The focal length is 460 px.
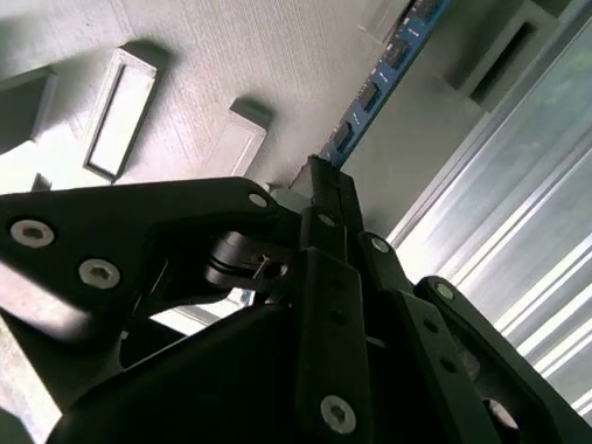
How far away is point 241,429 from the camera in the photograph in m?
0.065

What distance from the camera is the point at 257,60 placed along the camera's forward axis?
18.0 cm

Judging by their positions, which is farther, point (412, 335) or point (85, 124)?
point (85, 124)

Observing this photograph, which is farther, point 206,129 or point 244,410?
point 206,129

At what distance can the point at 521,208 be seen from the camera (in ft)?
0.693

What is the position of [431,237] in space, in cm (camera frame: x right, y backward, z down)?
(6.4, -22.0, 0.7)

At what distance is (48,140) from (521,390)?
0.201 metres

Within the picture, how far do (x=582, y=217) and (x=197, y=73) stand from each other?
0.598 feet

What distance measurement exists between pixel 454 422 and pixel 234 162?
0.138 metres

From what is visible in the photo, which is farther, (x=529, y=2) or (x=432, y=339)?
(x=529, y=2)

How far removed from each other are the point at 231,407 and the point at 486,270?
191 mm

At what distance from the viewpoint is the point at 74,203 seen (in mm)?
85

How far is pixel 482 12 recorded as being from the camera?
16.8cm

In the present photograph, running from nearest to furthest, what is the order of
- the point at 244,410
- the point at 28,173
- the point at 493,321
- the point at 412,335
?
the point at 244,410, the point at 412,335, the point at 28,173, the point at 493,321

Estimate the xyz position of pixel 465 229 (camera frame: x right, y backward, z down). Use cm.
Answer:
(7.9, -21.7, 0.4)

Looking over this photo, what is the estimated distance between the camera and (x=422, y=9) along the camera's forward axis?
14.9 centimetres

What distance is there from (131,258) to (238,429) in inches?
1.35

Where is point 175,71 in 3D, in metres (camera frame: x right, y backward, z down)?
(-0.048, -0.183, -0.060)

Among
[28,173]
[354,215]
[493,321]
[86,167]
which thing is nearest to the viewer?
[354,215]

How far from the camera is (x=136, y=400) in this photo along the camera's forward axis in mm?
61

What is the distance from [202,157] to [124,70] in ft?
0.151

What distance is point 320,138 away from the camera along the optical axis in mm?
194

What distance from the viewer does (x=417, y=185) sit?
0.203 metres
